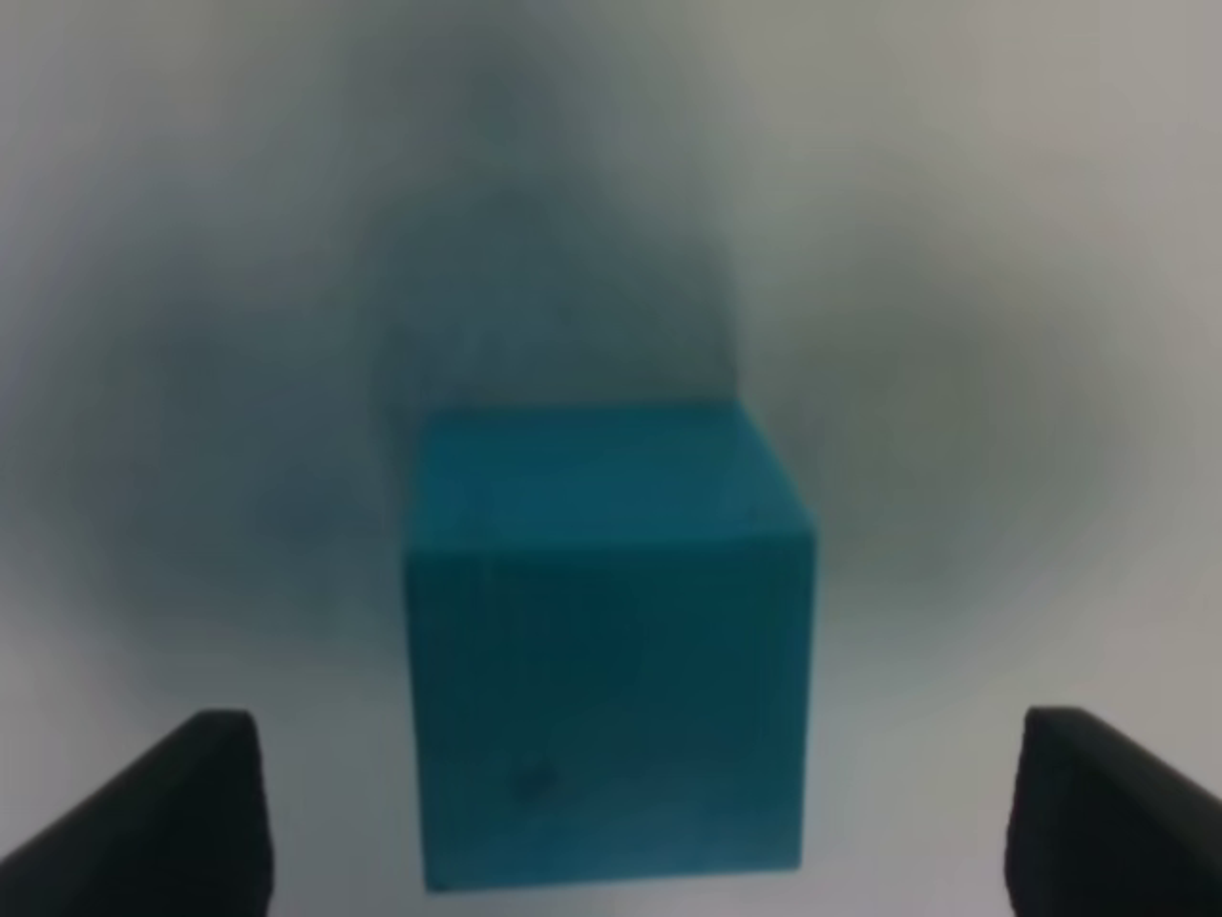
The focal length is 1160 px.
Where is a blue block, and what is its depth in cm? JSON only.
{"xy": [613, 558], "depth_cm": 11.2}
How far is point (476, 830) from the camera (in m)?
0.120
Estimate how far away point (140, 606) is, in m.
0.147
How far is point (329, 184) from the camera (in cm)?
12.9
